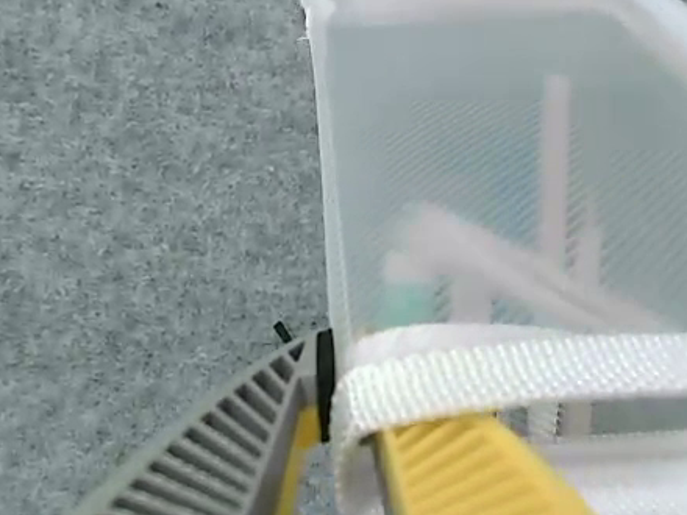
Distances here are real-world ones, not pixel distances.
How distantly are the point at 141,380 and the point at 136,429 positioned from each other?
0.016 metres

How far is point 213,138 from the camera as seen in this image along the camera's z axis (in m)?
0.253

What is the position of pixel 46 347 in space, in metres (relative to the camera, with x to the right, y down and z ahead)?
(-0.096, 0.029, 0.235)

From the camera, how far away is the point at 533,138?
8.69 inches

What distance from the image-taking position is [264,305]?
250 millimetres

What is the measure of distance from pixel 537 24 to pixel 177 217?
0.452 feet

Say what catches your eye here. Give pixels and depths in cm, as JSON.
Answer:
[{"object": "zipper tape", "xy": [586, 369], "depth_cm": 9.2}]

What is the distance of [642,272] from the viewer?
0.197 m

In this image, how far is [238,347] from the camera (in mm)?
247

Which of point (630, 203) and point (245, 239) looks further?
point (245, 239)

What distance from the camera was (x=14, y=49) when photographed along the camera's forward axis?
244mm

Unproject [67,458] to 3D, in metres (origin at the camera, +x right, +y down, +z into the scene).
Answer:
(-0.088, 0.064, 0.233)

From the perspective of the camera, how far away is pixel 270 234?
25.3 centimetres

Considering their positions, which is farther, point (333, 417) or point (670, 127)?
point (670, 127)

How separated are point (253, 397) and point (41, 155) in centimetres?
17.9

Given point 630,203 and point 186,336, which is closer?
point 630,203

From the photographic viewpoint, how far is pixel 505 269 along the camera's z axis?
8.36 inches

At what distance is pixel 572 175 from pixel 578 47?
0.150 feet
